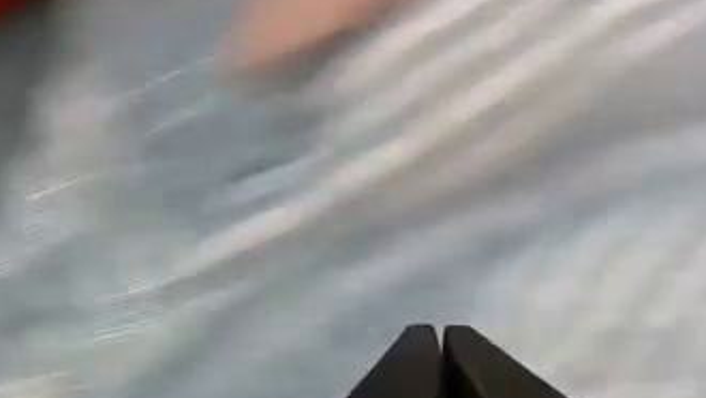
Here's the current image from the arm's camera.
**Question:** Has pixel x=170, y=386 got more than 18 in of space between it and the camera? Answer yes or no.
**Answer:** no

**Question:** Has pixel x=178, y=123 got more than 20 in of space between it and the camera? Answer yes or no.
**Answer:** no

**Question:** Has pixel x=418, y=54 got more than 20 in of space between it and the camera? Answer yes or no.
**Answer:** no

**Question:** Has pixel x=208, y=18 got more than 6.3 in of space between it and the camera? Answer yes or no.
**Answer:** yes

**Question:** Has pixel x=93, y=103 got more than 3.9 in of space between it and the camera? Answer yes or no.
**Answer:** yes

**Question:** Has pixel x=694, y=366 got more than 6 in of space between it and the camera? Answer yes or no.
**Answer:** yes

